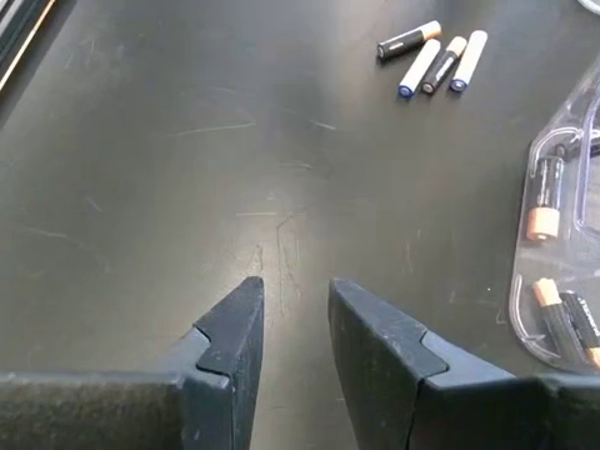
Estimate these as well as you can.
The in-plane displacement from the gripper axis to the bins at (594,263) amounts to 17.8 cm to the right and 4.0 cm down.
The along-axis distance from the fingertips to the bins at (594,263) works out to 10.9 cm.
